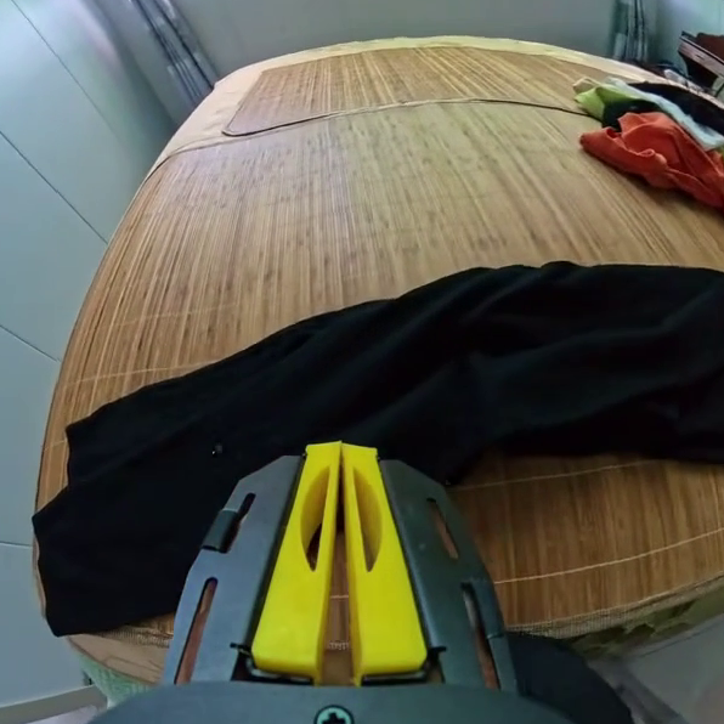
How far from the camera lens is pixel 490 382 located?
0.24m

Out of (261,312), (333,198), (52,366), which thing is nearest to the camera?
(261,312)

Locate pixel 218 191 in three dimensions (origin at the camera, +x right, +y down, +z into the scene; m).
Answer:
(-0.218, -0.285, 0.499)

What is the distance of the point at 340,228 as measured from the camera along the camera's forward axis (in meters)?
0.40

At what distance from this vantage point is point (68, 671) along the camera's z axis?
0.47 meters

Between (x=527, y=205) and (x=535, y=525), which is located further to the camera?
(x=527, y=205)

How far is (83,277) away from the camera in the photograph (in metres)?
1.05

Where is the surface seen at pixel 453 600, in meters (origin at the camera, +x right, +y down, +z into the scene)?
(0.022, 0.052, 0.062)

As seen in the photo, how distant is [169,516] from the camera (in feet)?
0.76

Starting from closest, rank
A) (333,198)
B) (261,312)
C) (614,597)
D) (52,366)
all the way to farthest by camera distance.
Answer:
1. (614,597)
2. (261,312)
3. (333,198)
4. (52,366)

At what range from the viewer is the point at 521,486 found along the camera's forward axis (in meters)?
0.23

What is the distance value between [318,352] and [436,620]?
0.25 m

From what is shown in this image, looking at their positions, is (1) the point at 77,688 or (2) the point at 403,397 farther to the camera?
(1) the point at 77,688

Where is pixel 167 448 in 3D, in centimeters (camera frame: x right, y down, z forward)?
(-17.4, 7.0, 26.6)

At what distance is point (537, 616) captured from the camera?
0.17m

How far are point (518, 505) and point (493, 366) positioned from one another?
4.06 inches

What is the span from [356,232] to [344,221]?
2.9cm

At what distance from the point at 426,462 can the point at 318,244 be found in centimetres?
27.6

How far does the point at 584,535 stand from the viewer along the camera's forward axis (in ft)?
0.65

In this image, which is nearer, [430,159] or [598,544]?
[598,544]

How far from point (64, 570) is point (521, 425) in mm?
420

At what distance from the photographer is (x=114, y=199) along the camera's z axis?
4.136ft

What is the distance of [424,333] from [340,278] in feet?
0.41
